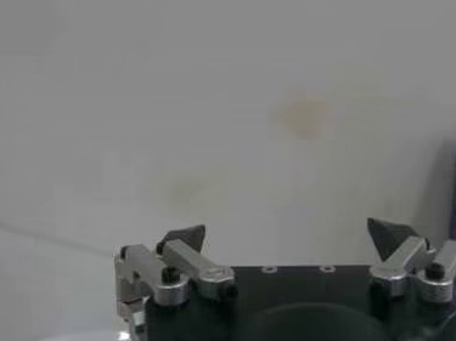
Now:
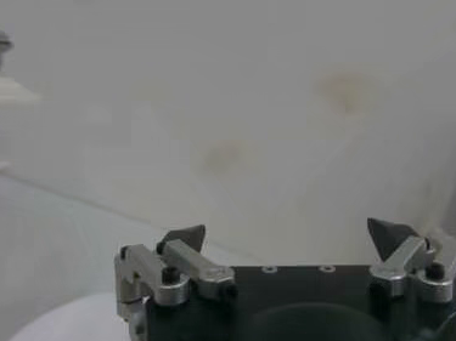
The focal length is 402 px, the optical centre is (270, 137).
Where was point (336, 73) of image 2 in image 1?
[291, 101]
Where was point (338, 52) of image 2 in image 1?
[292, 81]
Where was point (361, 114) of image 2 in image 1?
[318, 139]
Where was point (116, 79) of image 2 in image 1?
[76, 120]
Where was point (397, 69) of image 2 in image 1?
[350, 94]
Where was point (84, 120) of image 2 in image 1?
[48, 161]
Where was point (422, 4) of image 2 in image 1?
[370, 30]
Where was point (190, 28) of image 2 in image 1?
[146, 67]
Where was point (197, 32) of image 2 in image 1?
[153, 70]
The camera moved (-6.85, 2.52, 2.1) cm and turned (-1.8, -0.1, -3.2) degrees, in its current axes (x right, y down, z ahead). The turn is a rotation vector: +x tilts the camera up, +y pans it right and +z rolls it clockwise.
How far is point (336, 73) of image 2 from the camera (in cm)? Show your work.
Same point in image 1: (291, 101)
Lens distortion: small
Corrected for the turn = (291, 101) rotated by (1.8, 0.1, 3.2) degrees = (294, 89)
Disparity in x = 294 - 336 = -42 px
Pixels from centre = 294 - 270 = 24 px
Depth = (focal length * move right - pixels from centre * move ahead) / disparity = (402 * (-6.85) - 24 * 2.1) / (-42) = (-2753.7 - 50.4) / (-42) = -2804.1 / (-42) = 66.8 cm
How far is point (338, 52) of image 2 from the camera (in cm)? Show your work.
Same point in image 1: (292, 81)
Lens distortion: small
Corrected for the turn = (292, 81) rotated by (1.8, 0.1, 3.2) degrees = (296, 69)
Disparity in x = 296 - 338 = -42 px
Pixels from centre = 296 - 270 = 26 px
Depth = (focal length * move right - pixels from centre * move ahead) / disparity = (402 * (-6.85) - 26 * 2.1) / (-42) = (-2753.7 - 54.6) / (-42) = -2808.3 / (-42) = 66.9 cm
